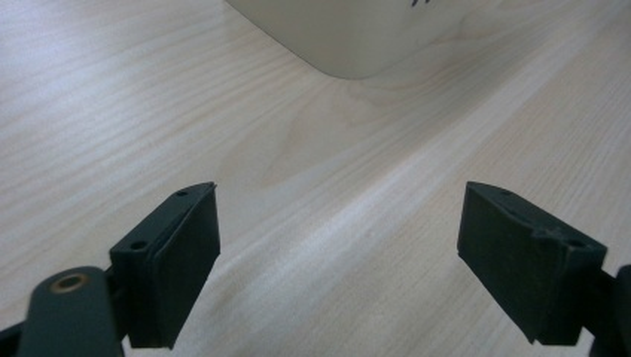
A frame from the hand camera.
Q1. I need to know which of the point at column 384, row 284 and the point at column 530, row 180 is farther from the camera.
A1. The point at column 530, row 180 is further.

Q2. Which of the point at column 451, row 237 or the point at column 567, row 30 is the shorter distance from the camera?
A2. The point at column 451, row 237 is nearer the lens.

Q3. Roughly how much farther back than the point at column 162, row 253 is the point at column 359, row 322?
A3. Close to 5 centimeters.

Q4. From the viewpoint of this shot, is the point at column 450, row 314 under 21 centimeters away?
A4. Yes.

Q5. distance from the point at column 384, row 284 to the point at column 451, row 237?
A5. roughly 4 centimeters

